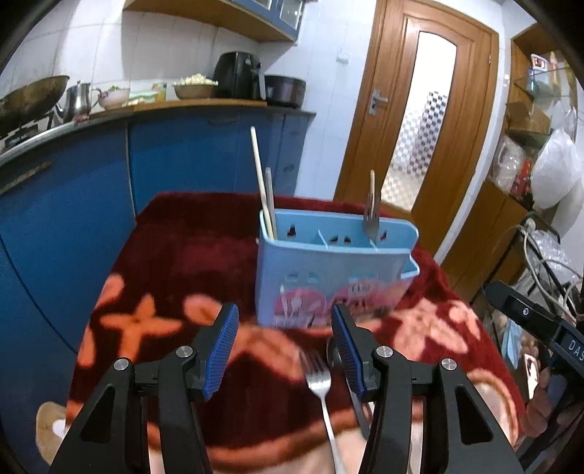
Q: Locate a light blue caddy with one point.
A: (x=329, y=277)
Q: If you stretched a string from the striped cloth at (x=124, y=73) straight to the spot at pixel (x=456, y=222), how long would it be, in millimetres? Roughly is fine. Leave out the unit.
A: Not in the image
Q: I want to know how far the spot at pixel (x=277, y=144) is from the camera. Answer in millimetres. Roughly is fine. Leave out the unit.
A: 1096
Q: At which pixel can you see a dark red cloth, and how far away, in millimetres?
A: (x=190, y=248), 311 mm
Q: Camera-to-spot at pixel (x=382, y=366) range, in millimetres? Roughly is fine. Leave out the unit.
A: 69
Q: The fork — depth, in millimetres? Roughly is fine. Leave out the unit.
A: 237
